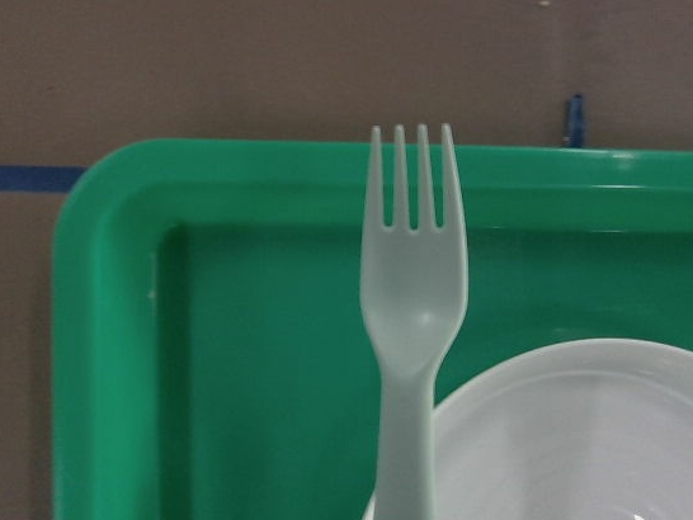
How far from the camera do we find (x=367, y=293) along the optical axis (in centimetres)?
14.5

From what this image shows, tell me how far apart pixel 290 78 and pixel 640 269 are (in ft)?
0.504

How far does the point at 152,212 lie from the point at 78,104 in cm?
5.3

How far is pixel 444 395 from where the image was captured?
218mm

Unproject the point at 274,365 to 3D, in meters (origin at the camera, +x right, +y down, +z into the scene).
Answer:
(-0.026, 0.039, 0.216)

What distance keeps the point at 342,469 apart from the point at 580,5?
0.202 metres

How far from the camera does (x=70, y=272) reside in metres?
0.188

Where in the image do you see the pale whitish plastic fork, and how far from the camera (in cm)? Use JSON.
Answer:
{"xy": [413, 317], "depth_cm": 14.3}

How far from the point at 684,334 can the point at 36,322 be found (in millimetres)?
244

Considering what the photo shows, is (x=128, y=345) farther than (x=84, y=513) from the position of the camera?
Yes

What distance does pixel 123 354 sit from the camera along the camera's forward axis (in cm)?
20.2

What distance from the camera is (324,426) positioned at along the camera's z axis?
0.712 ft

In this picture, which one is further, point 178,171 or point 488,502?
point 488,502

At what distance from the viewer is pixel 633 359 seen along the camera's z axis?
0.213 metres

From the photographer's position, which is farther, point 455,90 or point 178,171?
point 455,90

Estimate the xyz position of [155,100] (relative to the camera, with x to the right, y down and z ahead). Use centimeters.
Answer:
(-7.1, -5.9, 21.9)

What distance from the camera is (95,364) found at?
0.187m

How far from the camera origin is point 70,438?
0.608 feet
